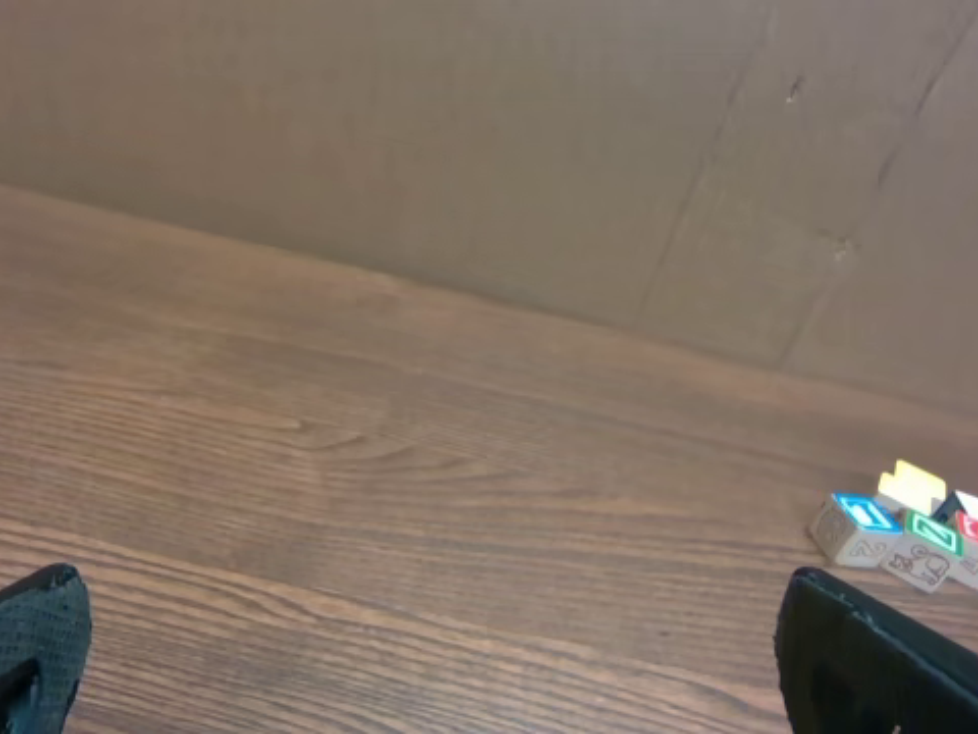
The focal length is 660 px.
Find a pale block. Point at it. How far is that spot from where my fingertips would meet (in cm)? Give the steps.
Where the fingertips would meet: at (418, 603), depth ≈ 9.5 cm
Pale block: at (926, 553), depth ≈ 38.1 cm
Forward = object depth − fingertip depth = 38.1 − 9.5 = 28.6 cm
Right of the fingertips ≈ 29.3 cm
Down from the fingertips ≈ 7.4 cm
Distance = √(forward² + right² + down²) = √(28.6² + 29.3² + 7.4²) = 41.6 cm
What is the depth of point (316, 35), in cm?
54.1
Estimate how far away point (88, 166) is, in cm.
62.1
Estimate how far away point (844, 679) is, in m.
0.07
